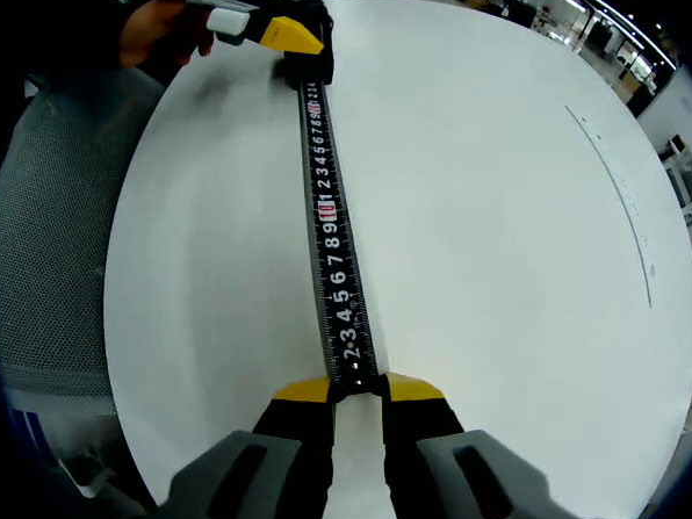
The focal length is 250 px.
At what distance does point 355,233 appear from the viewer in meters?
0.150

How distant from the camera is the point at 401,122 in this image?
0.175 meters

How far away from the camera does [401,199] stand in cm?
15.6

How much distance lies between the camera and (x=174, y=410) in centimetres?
12.1

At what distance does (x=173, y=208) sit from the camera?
164mm

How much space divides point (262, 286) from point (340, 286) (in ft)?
0.168

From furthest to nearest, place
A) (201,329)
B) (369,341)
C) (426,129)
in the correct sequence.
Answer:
(426,129) → (201,329) → (369,341)

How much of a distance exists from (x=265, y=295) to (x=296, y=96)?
0.179 m

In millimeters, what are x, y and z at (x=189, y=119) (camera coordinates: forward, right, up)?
(197, -172, 154)

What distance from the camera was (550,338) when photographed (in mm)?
124

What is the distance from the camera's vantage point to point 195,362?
0.431 feet

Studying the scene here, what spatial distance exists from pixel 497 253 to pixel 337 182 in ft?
0.377

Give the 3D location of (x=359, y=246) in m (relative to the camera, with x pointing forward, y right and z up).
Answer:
(0.148, 0.008, 0.008)

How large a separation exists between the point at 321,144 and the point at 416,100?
107mm

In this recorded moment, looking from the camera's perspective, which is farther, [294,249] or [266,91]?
[266,91]

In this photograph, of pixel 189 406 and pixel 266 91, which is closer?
pixel 189 406

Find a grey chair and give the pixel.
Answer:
[50,232]

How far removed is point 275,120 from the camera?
0.597 feet
